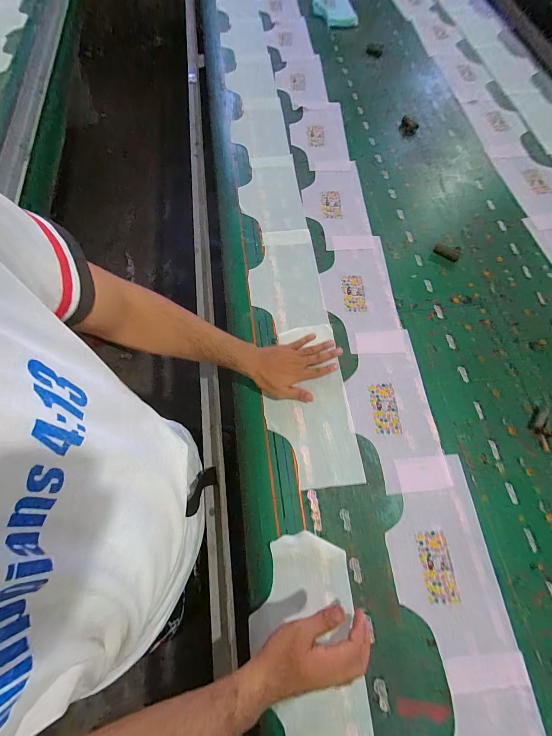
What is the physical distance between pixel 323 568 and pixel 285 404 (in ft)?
0.913

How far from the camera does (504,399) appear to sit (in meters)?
0.594

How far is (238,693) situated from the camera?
1.059ft

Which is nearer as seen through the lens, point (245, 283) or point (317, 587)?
point (317, 587)

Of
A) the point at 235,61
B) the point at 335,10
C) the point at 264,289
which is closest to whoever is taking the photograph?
the point at 264,289

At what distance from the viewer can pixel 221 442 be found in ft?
1.835

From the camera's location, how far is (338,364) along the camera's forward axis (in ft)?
1.964

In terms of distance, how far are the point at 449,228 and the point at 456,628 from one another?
86.0 cm

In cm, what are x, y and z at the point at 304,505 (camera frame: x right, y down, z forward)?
(5.0, 24.0, 50.9)

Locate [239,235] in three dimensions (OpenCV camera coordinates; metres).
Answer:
(-0.095, -0.348, 0.761)

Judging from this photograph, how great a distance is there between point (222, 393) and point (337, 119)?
100.2cm

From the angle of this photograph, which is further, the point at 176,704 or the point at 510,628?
the point at 510,628

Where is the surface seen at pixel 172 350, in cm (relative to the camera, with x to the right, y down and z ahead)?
(-16.1, -2.7, 45.2)

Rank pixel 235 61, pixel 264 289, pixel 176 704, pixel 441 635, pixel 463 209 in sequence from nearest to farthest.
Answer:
pixel 176 704, pixel 441 635, pixel 264 289, pixel 463 209, pixel 235 61

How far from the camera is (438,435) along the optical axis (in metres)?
0.568

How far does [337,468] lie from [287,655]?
0.871 feet

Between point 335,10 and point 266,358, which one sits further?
point 335,10

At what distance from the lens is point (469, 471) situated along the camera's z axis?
545 mm

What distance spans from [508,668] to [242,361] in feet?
2.039

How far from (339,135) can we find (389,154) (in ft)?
0.570

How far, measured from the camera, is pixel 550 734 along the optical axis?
414 millimetres

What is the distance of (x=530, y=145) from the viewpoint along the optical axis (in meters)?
0.919

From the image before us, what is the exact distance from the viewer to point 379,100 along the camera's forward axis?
101.9 cm
